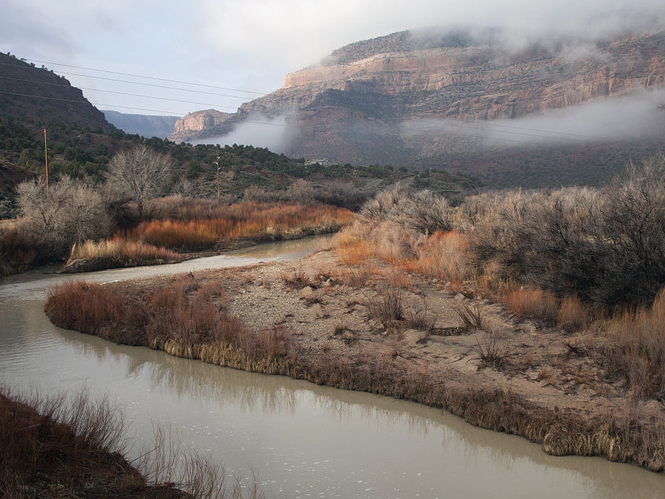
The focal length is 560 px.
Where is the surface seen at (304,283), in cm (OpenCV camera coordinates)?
(-74, 95, 1567)

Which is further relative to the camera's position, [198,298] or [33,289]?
[33,289]

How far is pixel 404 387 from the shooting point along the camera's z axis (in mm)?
9202

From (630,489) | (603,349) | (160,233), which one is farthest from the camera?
(160,233)

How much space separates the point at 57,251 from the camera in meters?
26.1

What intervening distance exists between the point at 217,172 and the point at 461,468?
52.1 metres

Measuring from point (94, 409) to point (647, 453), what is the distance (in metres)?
7.24

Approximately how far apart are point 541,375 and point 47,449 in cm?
680

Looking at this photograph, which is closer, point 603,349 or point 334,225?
point 603,349

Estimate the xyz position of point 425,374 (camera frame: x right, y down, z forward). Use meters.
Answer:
(1.58, 2.11, 9.34)

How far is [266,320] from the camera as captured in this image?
1323 cm

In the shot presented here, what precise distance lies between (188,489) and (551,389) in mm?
5532

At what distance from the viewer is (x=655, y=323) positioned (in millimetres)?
8589

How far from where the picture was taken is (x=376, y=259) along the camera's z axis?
59.4ft

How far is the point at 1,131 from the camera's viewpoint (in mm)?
49813

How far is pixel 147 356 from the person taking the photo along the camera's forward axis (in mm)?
12184

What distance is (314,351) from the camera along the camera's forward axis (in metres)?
11.1

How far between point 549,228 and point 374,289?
4453mm

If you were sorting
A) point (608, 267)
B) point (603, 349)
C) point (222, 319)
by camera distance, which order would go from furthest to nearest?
point (222, 319), point (608, 267), point (603, 349)

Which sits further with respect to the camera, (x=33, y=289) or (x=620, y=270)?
(x=33, y=289)

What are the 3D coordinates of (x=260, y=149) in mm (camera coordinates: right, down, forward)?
(-9934, -13906, 80966)

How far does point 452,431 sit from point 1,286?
18135mm

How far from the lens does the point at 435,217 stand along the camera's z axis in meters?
22.4
